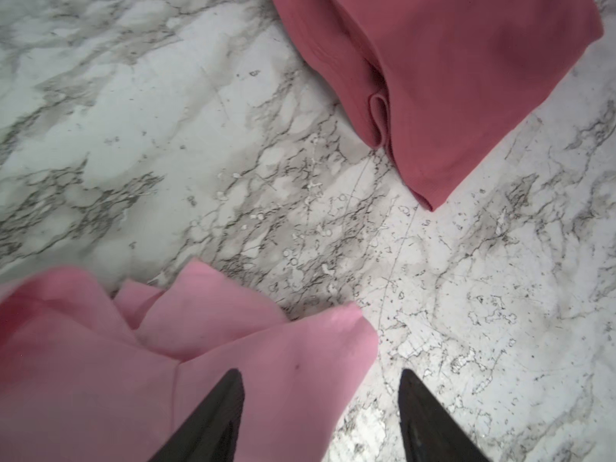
How far is the rose-red cloth at <439, 72> from the end of the gripper fingers? Use cm. A rough figure will do. Digits only. 22
What's the remaining forward stroke to the pink fabric at <74, 376>? Use cm. A rough figure will do. Digits only. 3
How should I move, left or right, to get my gripper in line with the pink fabric at <74, 376>? left
